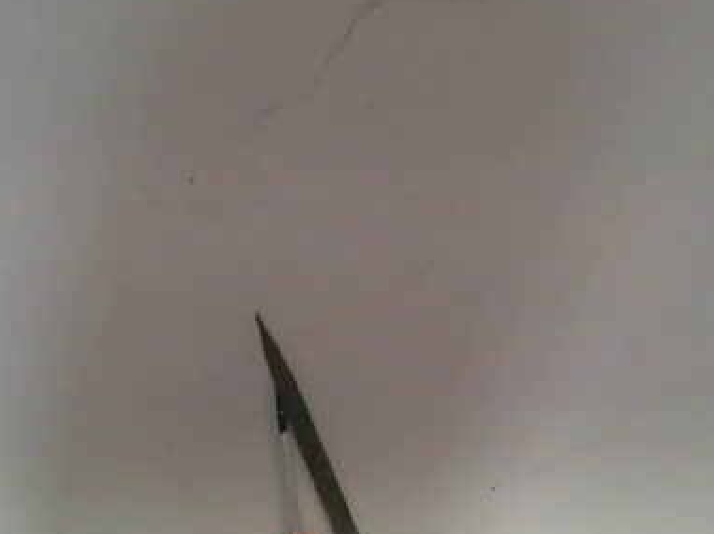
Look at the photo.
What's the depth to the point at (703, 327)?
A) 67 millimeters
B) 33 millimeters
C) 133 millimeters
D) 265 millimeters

D

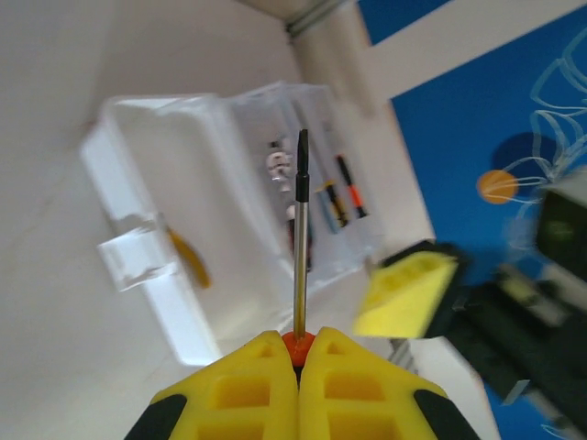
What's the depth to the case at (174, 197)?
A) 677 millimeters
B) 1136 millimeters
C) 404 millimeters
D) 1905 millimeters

C

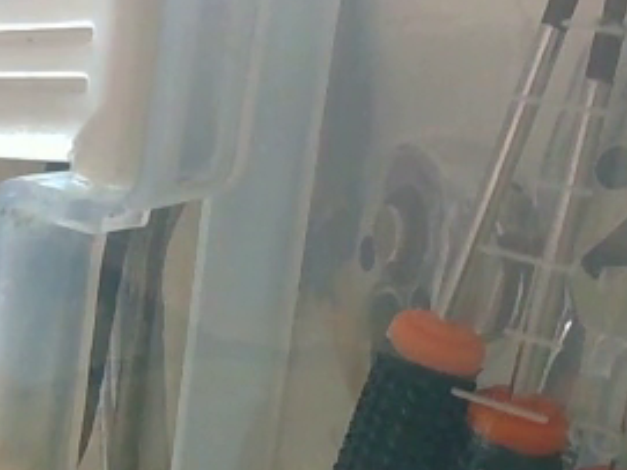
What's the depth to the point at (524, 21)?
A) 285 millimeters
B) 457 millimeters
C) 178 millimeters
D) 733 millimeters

C

